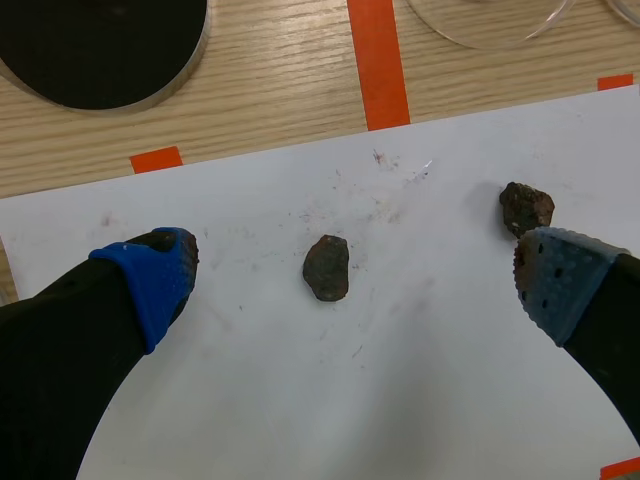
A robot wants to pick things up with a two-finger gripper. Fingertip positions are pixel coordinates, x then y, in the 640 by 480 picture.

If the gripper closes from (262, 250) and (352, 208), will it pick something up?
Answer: No

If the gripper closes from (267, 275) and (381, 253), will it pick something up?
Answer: Yes

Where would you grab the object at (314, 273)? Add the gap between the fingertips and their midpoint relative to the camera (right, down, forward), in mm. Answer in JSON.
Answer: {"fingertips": [[279, 268], [369, 265]], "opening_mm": 41, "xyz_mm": [1, 9, 177]}

